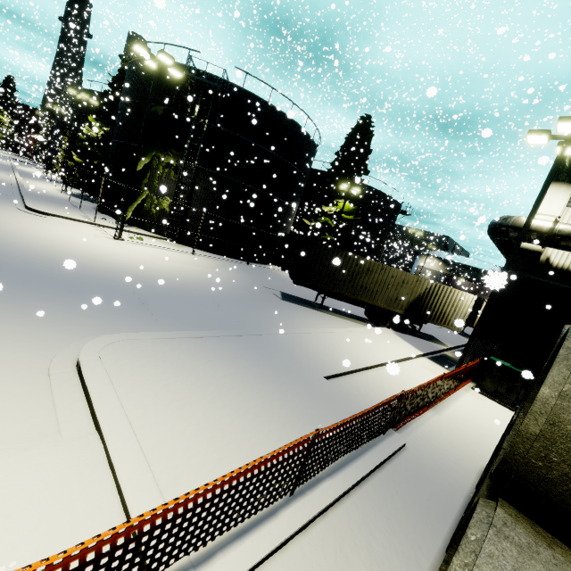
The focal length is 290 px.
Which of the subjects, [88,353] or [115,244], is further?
[115,244]

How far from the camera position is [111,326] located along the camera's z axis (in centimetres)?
730

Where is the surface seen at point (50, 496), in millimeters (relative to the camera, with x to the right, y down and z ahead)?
(-2607, 2340, 3166)

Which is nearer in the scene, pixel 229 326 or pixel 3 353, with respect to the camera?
pixel 3 353

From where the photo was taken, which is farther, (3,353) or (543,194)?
(543,194)

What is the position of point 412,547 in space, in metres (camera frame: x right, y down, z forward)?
(1.80, 3.70, 4.03)

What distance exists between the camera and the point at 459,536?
10.8 feet

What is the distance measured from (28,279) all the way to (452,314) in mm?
19724

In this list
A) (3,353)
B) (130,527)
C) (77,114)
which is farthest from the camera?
(77,114)

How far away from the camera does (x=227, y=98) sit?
2058cm

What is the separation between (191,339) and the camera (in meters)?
7.50

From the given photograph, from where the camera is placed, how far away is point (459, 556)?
2170 millimetres

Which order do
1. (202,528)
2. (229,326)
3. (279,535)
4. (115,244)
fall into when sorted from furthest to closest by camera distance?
(115,244)
(229,326)
(279,535)
(202,528)

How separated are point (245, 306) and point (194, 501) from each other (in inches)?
407

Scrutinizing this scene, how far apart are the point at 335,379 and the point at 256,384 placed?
2899 mm

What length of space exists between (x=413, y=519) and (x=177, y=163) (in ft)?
75.3

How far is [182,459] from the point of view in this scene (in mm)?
3990

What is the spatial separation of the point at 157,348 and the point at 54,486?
3.38 metres

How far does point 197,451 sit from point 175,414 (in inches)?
32.8

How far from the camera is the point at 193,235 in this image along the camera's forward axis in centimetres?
2244

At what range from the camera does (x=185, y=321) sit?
29.8 feet

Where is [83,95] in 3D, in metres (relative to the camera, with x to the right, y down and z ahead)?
(-20.47, -19.21, 28.92)

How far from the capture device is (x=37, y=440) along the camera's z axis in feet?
12.5
